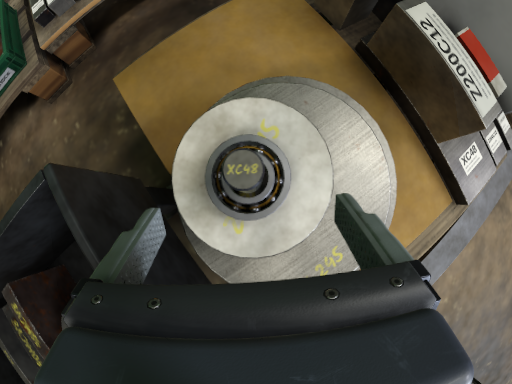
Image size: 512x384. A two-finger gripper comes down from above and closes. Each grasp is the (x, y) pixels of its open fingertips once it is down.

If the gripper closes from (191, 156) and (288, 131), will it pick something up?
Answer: No

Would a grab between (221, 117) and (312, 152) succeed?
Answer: No

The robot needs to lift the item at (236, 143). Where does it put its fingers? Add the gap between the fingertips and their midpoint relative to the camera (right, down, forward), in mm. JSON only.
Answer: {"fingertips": [[198, 190], [298, 166]], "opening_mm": 90, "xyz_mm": [-7, -12, 228]}

